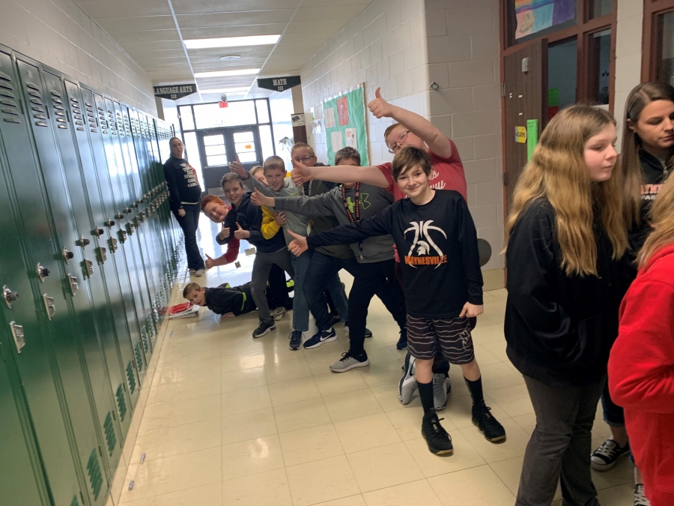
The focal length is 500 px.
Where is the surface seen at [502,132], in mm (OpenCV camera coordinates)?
(1379, -1003, 4164)

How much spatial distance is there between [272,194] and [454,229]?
173 centimetres

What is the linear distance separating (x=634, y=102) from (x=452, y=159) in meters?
0.84

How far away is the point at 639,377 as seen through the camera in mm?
1051

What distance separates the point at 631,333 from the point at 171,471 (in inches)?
82.2

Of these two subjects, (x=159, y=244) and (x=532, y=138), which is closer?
(x=532, y=138)

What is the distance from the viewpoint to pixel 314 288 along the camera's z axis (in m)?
3.46

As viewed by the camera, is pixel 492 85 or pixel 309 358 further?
pixel 492 85

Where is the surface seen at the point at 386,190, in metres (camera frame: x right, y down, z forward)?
(0.28, -0.36, 2.84)

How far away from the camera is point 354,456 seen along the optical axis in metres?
2.32

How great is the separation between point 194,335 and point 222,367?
2.54 ft

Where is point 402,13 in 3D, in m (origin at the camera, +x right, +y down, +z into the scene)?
(0.56, -2.05, 4.29)

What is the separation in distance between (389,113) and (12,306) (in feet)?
5.24

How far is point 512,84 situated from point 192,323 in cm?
329

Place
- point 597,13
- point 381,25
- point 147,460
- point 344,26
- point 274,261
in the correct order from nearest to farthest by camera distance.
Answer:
point 147,460 → point 597,13 → point 274,261 → point 381,25 → point 344,26

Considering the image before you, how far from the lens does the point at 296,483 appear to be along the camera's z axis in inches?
85.6

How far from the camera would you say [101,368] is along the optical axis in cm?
231

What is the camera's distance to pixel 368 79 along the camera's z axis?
214 inches

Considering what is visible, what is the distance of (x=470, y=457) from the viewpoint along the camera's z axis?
2223 millimetres

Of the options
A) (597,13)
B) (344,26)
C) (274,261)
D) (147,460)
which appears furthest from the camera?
(344,26)

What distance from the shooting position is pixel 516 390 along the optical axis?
108 inches

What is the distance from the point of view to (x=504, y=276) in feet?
14.5

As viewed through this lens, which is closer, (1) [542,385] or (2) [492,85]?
(1) [542,385]
